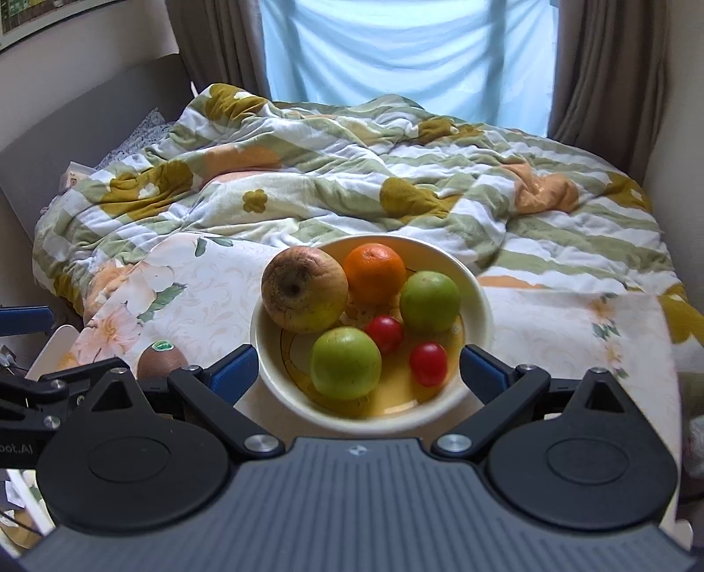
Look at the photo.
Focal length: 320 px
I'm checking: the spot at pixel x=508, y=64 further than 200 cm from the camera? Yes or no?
no
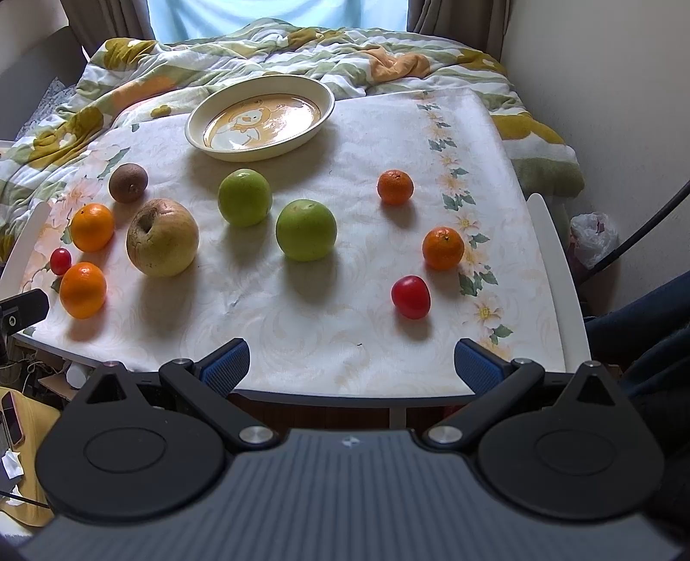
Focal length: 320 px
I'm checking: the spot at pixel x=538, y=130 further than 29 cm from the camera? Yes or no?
yes
